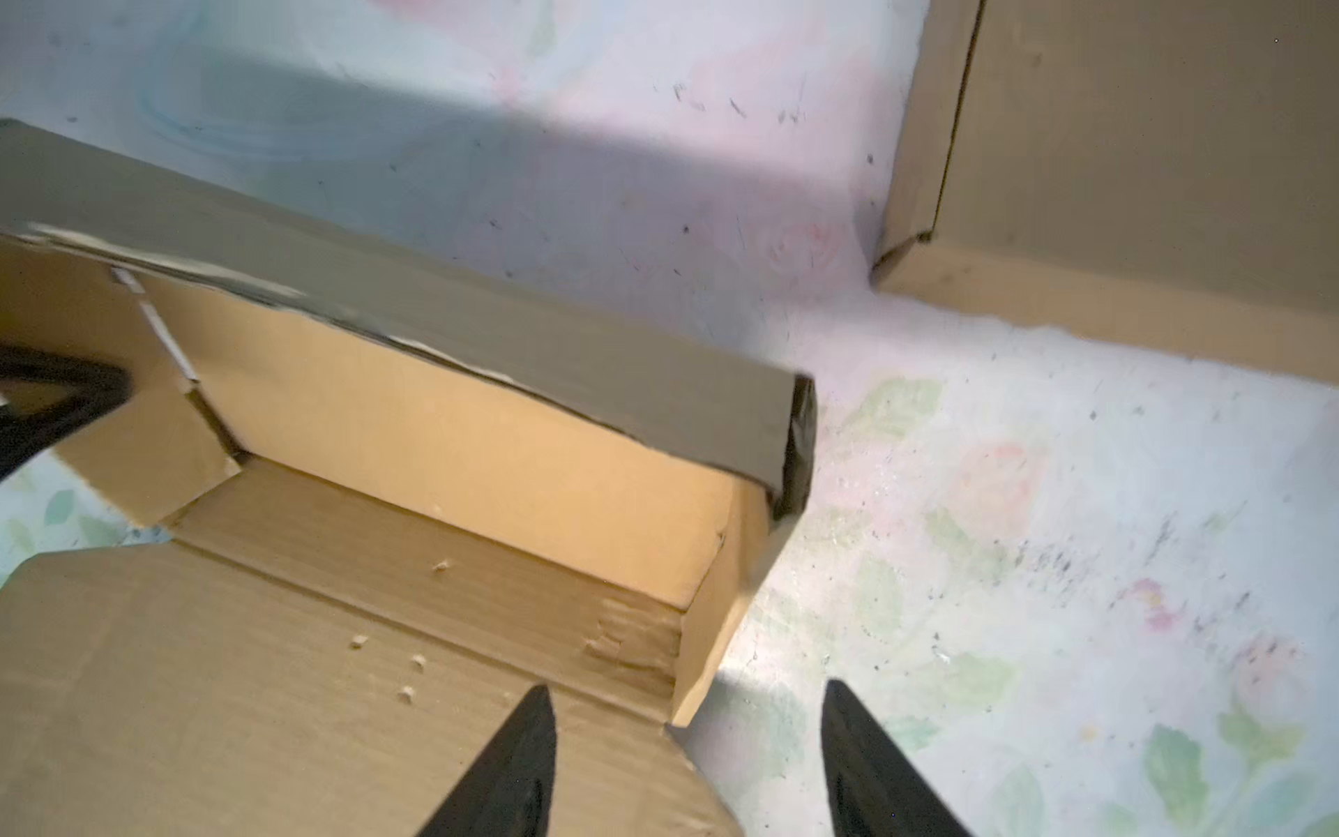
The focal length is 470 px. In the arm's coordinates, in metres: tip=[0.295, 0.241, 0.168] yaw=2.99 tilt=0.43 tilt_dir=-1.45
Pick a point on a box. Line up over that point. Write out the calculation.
Box: pixel (1113, 196)
Spot straight below the gripper: (712, 523)
Error right in the image ≈ 0.151 m
Error up in the image ≈ 0.131 m
Image right, in the arm's axes = (cos(yaw), sin(yaw)) = (cos(2.99), sin(2.99)) = (-0.989, 0.151)
Image up, in the arm's axes = (-sin(yaw), cos(yaw)) = (-0.151, -0.989)
Move = error right × image right + error up × image up = 0.151 × (-0.989, 0.151) + 0.131 × (-0.151, -0.989) = (-0.169, -0.107) m
Goal = tip + move = (0.295, 0.241) + (-0.169, -0.107) = (0.126, 0.134) m
Length of the move = √((-0.169)² + (-0.107)²) = 0.200 m
Lined up already (within 0.02 m)? 0.200 ≥ 0.02, so no
